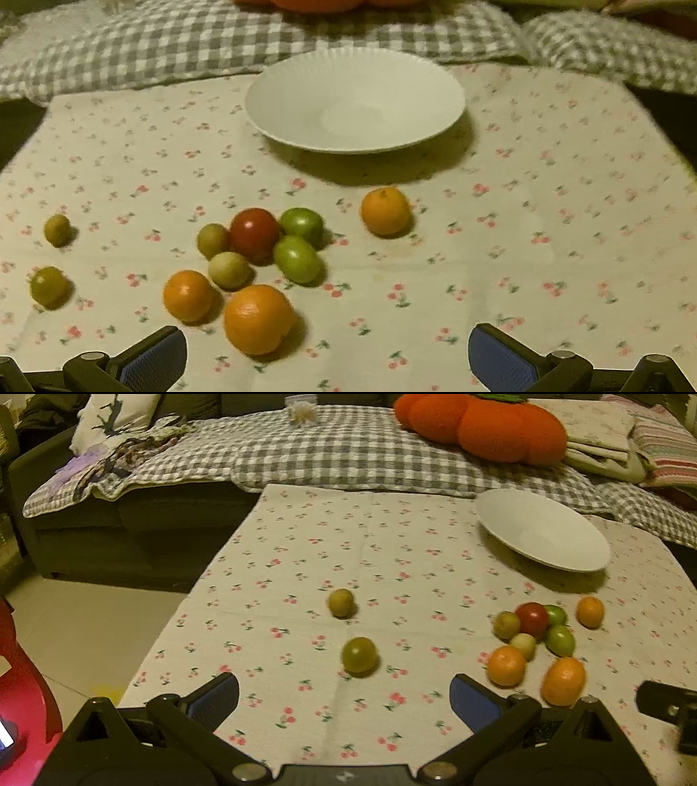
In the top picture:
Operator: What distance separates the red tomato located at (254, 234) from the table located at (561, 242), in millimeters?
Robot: 229 millimeters
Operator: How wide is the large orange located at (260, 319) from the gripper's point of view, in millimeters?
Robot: 40 millimeters
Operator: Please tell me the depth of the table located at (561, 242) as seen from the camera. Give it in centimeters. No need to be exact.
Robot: 30 centimeters
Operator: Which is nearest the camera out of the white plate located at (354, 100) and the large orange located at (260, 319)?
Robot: The large orange
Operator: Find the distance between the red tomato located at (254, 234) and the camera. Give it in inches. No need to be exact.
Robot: 12 inches
